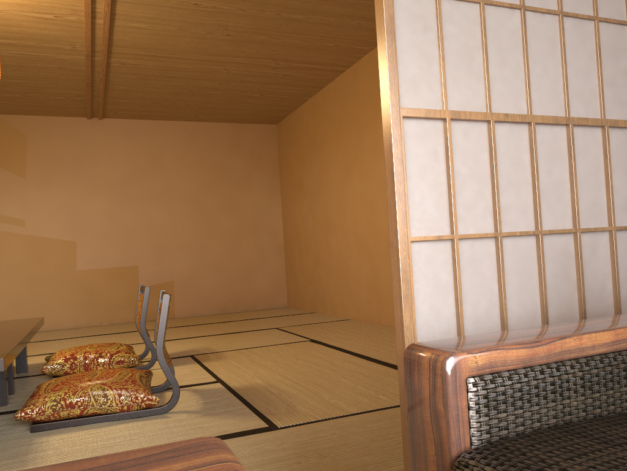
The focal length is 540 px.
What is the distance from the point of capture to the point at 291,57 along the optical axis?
4979 millimetres

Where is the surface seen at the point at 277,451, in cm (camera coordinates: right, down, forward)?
(-13, 72, 192)

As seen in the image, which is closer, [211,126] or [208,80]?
[208,80]

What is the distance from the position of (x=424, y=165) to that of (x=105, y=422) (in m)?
2.00

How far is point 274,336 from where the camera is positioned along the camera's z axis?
474 cm

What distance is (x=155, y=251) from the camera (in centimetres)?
677

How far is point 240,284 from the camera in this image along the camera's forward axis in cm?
716

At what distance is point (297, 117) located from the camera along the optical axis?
6.69 m

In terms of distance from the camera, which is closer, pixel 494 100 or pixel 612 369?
pixel 612 369

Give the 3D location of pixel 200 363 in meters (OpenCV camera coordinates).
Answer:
(-0.76, 0.79, 3.67)

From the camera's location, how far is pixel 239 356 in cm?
384

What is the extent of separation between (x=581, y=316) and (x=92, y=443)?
182 centimetres

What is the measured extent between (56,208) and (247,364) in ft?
13.2

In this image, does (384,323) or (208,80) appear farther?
(208,80)

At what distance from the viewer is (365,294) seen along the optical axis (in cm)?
526

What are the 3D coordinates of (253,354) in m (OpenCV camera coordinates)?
(-0.43, 0.78, 3.91)

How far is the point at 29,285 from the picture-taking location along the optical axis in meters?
6.22

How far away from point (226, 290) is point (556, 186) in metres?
4.82

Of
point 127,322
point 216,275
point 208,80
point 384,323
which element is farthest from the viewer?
point 216,275

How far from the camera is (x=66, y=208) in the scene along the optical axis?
6398mm

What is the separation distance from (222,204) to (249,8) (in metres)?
3.45

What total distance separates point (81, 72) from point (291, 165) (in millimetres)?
2759

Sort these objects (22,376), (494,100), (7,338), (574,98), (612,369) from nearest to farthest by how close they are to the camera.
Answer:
(612,369) → (7,338) → (494,100) → (574,98) → (22,376)
